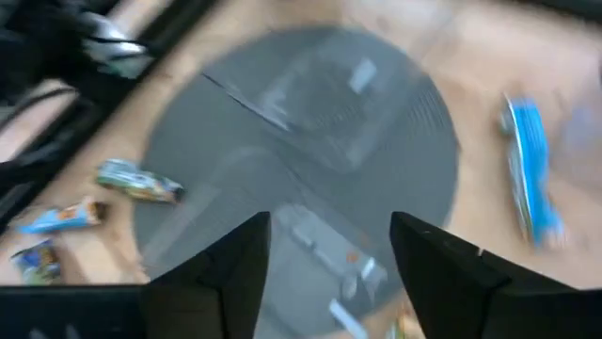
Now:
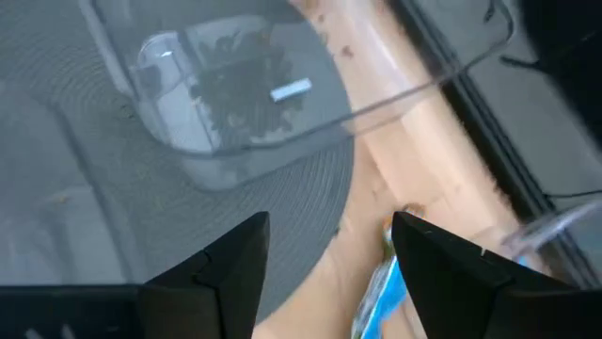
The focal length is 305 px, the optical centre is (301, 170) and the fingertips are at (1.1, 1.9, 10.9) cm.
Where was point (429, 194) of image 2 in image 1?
[518, 72]
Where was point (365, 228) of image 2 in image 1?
[480, 134]
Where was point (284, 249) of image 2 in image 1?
[427, 183]
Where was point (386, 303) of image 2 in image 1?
[532, 169]
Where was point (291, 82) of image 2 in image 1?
[353, 70]
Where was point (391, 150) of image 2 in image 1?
[464, 65]
